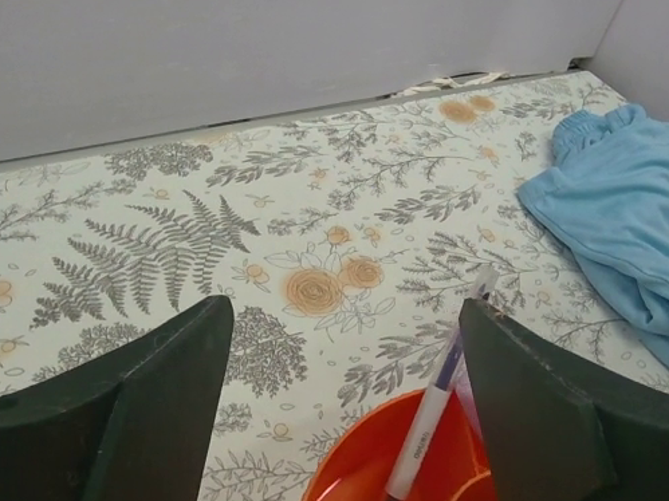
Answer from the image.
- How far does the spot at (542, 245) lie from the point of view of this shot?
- roughly 43.2 centimetres
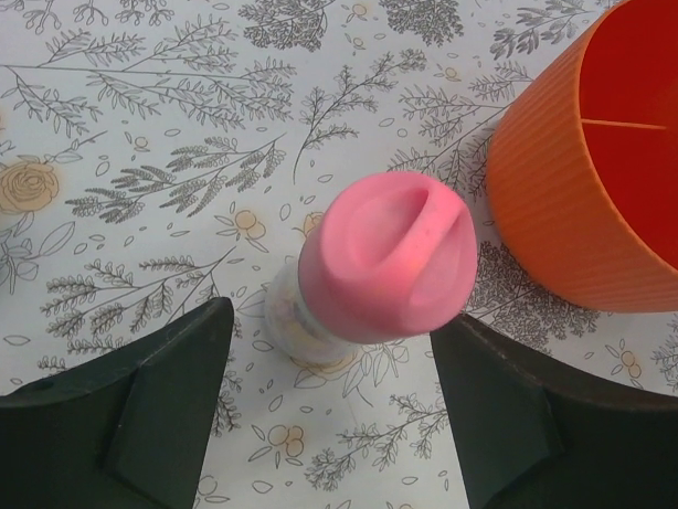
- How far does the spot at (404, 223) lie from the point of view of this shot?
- roughly 9.9 centimetres
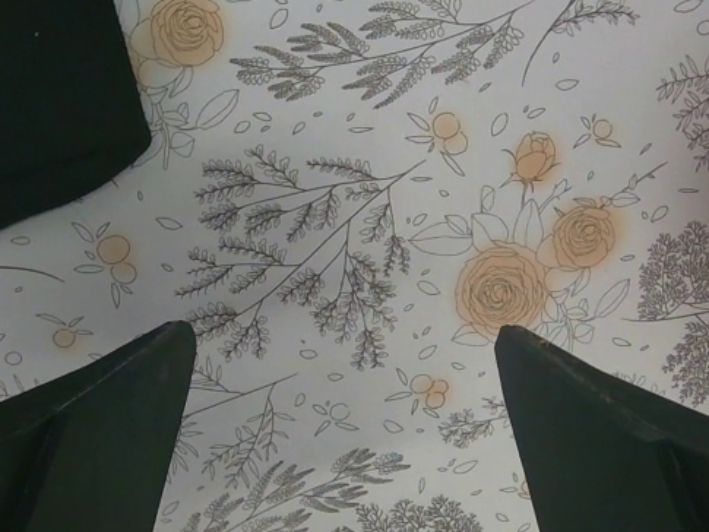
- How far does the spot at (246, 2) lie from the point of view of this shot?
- roughly 21.1 centimetres
